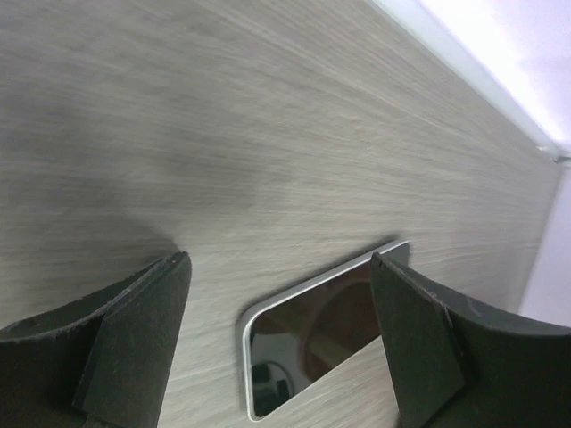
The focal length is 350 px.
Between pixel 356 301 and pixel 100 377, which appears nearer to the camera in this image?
pixel 100 377

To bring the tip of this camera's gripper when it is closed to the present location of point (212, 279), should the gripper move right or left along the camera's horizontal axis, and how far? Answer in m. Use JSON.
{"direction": "left", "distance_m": 0.032}

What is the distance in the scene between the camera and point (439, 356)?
82 millimetres

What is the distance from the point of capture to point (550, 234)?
0.66 meters

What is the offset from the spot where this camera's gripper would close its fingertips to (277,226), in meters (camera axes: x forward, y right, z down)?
(0.036, -0.002, -0.013)

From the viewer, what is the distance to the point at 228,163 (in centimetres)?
15.7

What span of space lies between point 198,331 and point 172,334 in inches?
1.81

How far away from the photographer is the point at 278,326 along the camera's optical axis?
19.7cm

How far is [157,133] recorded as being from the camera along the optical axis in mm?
133

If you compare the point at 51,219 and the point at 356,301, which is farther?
the point at 356,301

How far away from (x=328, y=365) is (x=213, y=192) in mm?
156

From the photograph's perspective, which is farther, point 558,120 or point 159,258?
point 558,120

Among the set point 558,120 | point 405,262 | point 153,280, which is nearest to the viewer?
point 153,280

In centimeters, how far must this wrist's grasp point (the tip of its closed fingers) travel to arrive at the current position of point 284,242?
4.3

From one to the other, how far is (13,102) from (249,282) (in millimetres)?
122

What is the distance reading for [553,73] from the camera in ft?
0.98

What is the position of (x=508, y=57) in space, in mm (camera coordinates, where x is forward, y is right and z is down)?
(283, 182, -130)

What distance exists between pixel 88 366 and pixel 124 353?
0.053 ft

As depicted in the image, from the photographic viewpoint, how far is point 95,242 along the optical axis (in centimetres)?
12.8

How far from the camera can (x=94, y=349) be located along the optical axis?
7.3cm

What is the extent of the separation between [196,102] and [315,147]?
0.238 ft

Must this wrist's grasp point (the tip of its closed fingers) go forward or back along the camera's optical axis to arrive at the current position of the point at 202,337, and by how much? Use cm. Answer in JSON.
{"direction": "forward", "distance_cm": 2.2}

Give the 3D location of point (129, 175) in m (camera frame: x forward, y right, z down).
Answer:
(0.130, -0.058, -0.015)

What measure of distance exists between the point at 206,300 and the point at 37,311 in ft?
0.22

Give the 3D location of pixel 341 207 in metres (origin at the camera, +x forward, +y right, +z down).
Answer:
(0.218, 0.034, -0.005)

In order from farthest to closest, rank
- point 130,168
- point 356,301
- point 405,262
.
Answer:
point 405,262, point 356,301, point 130,168

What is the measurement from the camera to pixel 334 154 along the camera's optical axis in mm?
202
